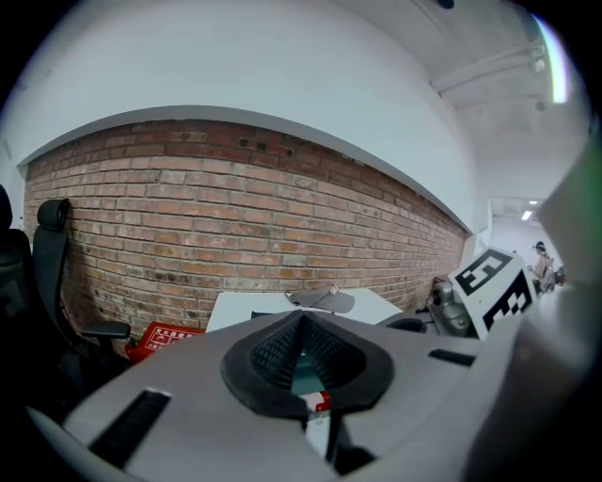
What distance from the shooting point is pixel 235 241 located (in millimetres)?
540

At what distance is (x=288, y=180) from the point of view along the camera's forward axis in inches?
22.28

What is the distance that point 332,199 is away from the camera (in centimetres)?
64.4

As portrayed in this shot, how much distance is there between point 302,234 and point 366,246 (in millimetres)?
390

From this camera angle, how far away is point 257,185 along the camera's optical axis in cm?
53.1

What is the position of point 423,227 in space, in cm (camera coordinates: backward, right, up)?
(-94.9, 100.7, 11.4)

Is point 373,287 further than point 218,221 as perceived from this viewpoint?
Yes

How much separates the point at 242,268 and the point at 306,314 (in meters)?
0.53

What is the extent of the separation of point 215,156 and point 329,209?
1.758 ft

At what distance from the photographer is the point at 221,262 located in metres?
0.53

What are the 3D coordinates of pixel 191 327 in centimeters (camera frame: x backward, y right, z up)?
(-52.3, -52.9, -41.6)

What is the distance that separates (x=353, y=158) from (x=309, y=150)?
239 millimetres

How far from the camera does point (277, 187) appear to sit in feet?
1.83

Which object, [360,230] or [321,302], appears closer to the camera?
[321,302]

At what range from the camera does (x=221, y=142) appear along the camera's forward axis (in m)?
0.45

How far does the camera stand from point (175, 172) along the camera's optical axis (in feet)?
1.37

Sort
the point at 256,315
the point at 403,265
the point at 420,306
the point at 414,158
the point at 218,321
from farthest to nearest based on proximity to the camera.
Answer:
the point at 420,306 > the point at 403,265 > the point at 414,158 > the point at 218,321 > the point at 256,315

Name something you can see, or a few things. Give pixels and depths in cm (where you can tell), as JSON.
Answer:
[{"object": "black office chair", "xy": [48, 254]}, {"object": "brick wall", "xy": [235, 216], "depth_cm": 52.5}, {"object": "small bottle", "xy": [319, 402]}]
